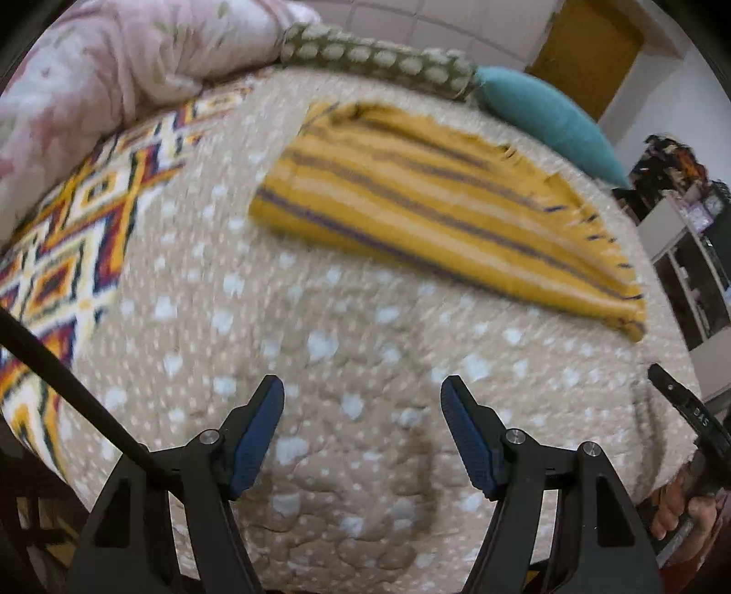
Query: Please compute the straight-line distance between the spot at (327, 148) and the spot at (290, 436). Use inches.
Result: 7.6
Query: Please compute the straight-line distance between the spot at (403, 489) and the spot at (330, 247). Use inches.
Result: 6.1
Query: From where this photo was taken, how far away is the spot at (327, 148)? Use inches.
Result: 7.3
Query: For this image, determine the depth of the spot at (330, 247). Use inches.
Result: 7.5
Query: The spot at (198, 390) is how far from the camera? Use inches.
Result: 4.5
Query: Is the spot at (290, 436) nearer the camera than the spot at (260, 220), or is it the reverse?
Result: spot at (290, 436)
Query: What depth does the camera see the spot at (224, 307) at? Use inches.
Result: 5.8
